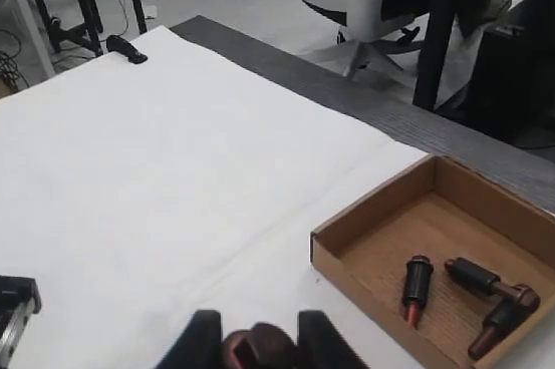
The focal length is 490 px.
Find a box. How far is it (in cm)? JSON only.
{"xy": [379, 281], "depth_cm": 40.0}
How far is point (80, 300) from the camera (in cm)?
40.5
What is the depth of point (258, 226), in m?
0.45
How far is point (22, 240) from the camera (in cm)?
45.4
